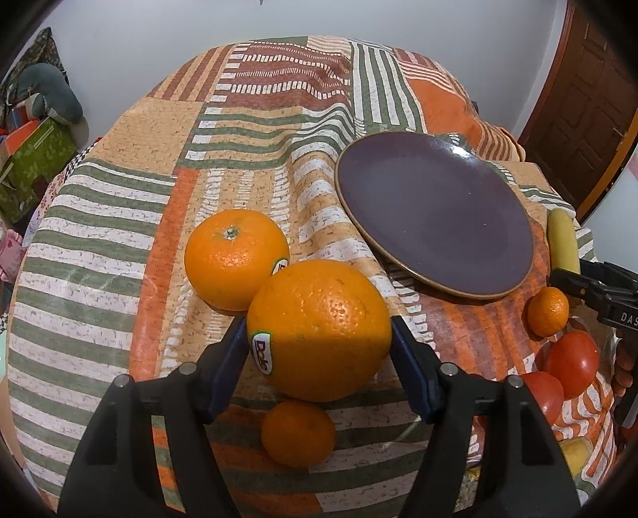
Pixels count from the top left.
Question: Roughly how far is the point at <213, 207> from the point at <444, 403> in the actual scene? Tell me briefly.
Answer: Estimated: 19.9 centimetres.

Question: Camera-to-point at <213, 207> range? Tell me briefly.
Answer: That's 18.7 centimetres.

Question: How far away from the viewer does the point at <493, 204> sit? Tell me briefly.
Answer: The camera is 19.4 centimetres from the point at <493, 204>.

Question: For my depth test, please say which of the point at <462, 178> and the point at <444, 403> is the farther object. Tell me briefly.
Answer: That's the point at <462, 178>.

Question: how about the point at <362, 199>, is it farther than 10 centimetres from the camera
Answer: Yes.

